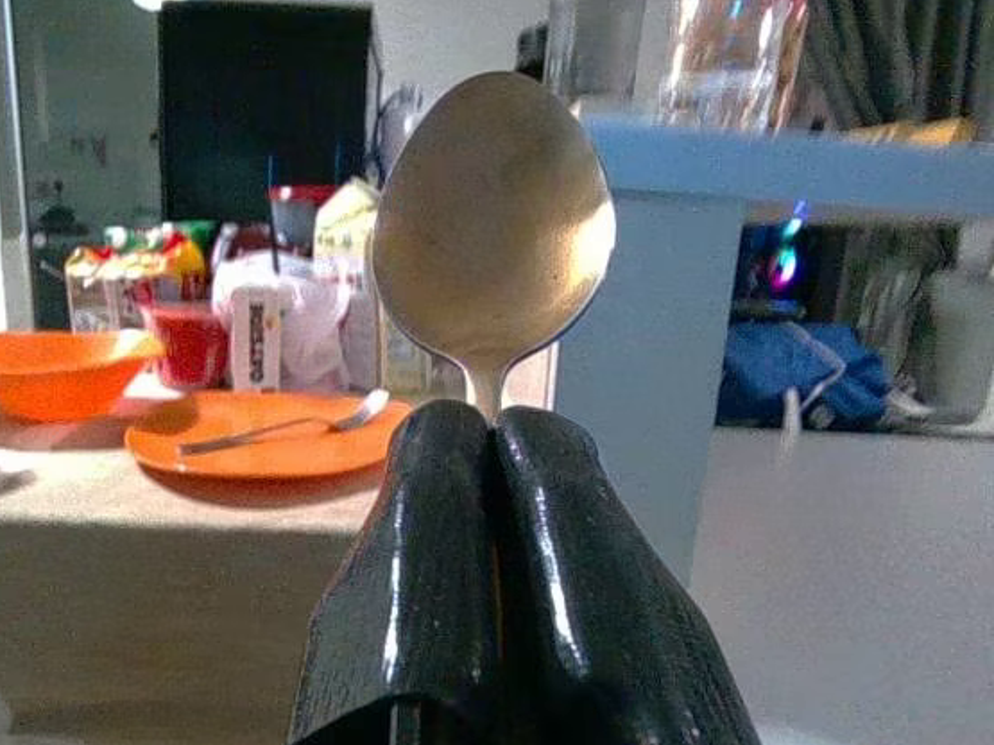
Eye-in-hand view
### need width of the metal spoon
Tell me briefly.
The metal spoon is approximately 0.046 m in width.

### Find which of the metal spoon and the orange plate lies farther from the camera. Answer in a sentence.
Checking the metal spoon against the orange plate, the farther from the camera turns out to be the orange plate.

